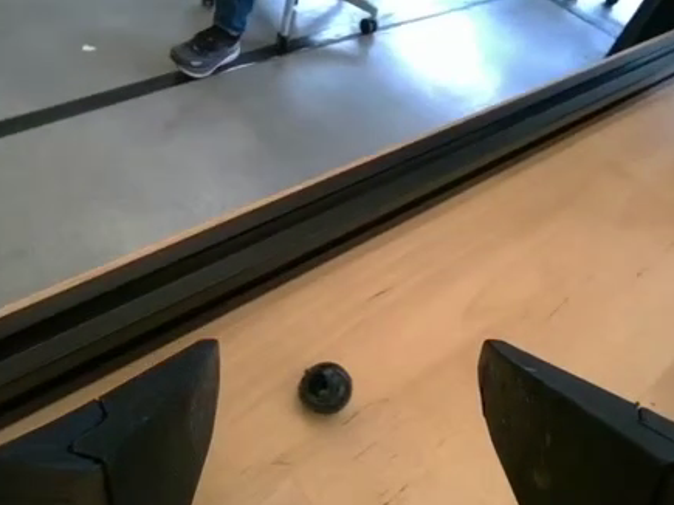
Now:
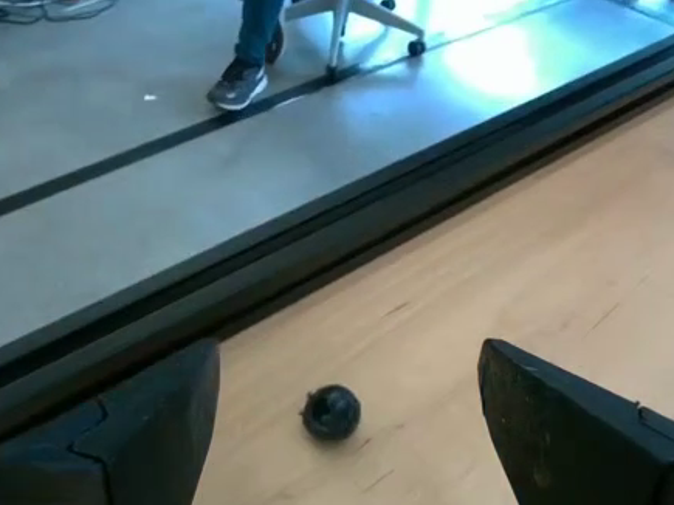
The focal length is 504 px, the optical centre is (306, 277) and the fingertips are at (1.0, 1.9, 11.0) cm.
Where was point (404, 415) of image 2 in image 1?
[388, 390]
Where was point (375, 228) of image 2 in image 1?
[361, 219]
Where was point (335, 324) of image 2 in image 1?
[321, 306]
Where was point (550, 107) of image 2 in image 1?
[518, 114]
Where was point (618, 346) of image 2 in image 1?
[569, 333]
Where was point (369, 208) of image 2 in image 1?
[358, 200]
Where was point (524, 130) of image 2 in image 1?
[496, 136]
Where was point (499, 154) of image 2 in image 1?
[471, 155]
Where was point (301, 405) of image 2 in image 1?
[296, 379]
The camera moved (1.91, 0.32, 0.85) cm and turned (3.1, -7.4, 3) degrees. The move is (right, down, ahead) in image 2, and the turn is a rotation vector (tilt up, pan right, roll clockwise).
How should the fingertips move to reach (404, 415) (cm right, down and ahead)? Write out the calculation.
Same point in image 1: (388, 390)
Lens distortion: small
With the camera's turn undone = (388, 390) rotated by (-3.1, 7.4, -3) degrees = (465, 417)
Disparity in x = 465 − 404 = 61 px
Pixels from centre = 465 − 306 = 159 px
Depth = (focal length × move right − pixels from centre × move ahead) / disparity = (504 × 1.91 − 159 × 0.85) / 61 = (962.64 − 135.15) / 61 = 827.49 / 61 = 13.6 cm
Right of the camera = (x − centre x) × depth / focal length = (404 − 306) × 13.6 / 504 = 2.6 cm
Down from the camera = (y − centre y) × depth / focal length = (415 − 277) × 13.6 / 504 = 3.7 cm
Offset = (right, down, depth) − fingertips = (2.6, 3.7, 13.6) − (1.0, 1.9, 11.0) = (1.6, 1.8, 2.6) cm
Would closing now pinch that exact spot? no
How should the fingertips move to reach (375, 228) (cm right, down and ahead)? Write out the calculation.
Same point in image 1: (361, 219)
Lens distortion: small
With the camera's turn undone = (361, 219) rotated by (-3.1, 7.4, -3) degrees = (425, 241)
Disparity in x = 425 − 375 = 50 px
Pixels from centre = 425 − 306 = 119 px
Depth = (focal length × move right − pixels from centre × move ahead) / disparity = (504 × 1.91 − 119 × 0.85) / 50 = (962.64 − 101.15) / 50 = 861.49 / 50 = 17.2 cm
Right of the camera = (x − centre x) × depth / focal length = (375 − 306) × 17.2 / 504 = 2.4 cm
Down from the camera = (y − centre y) × depth / focal length = (228 − 277) × 17.2 / 504 = -1.7 cm
Offset = (right, down, depth) − fingertips = (2.4, -1.7, 17.2) − (1.0, 1.9, 11.0) = (1.4, -3.6, 6.2) cm
Would closing now pinch that exact spot? no
